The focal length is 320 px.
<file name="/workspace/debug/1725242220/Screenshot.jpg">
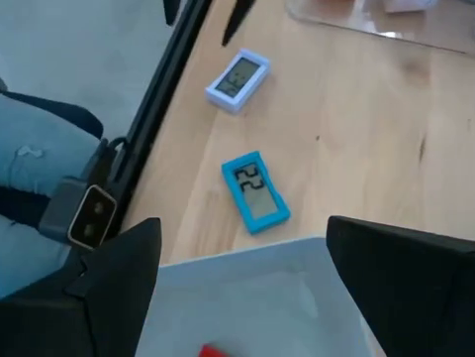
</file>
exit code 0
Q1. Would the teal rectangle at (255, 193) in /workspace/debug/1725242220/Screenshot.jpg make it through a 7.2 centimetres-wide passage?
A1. Yes

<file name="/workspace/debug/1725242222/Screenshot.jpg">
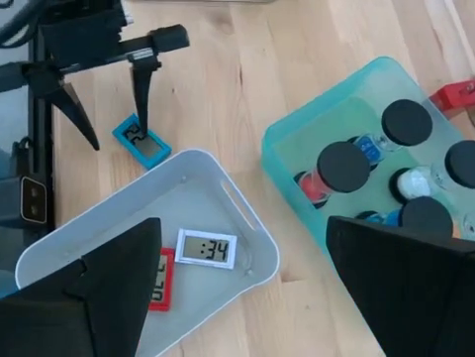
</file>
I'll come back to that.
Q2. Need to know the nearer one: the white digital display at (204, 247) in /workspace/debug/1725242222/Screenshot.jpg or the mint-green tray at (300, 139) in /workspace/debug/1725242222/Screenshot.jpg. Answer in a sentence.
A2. The nearer one is the white digital display.

